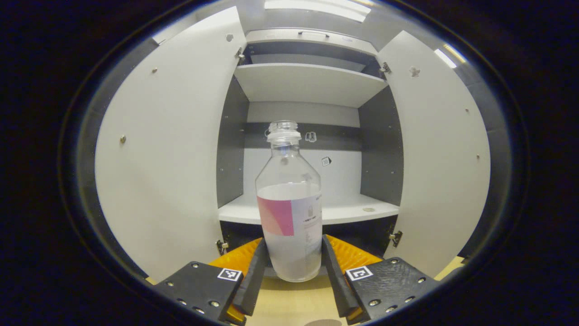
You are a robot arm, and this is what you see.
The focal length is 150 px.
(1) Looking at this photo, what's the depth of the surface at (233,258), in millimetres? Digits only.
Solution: 91
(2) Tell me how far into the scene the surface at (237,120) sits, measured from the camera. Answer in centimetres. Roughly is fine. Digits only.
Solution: 44
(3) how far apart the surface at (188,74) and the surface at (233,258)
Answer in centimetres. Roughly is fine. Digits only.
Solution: 30
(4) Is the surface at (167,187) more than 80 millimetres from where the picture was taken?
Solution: Yes.
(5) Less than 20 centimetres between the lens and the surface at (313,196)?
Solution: Yes.
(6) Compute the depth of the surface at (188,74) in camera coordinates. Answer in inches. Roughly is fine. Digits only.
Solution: 6
